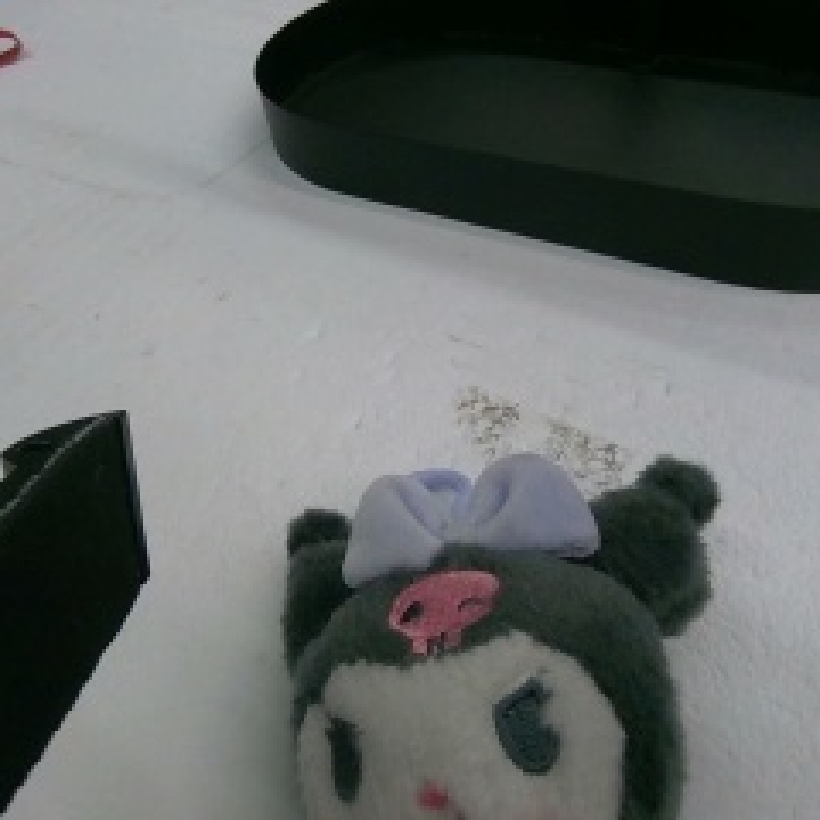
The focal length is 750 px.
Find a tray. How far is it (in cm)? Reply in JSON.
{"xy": [767, 145], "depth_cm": 28.7}
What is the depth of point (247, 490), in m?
0.20
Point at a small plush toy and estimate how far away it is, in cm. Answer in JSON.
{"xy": [486, 603], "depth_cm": 11.5}
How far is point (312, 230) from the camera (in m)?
0.28
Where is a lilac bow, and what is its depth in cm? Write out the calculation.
Position in the image: (425, 510)
Endpoints: (354, 531), (581, 501)
Span in pixels = √((581 − 354)² + (531 − 501)²) = 229 px
Physical span ≈ 4.2 cm
Distance from the camera = focal length × physical span / span in pixels = 750 × 4.2 / 229 = 13.8 cm
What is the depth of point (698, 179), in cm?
27.6
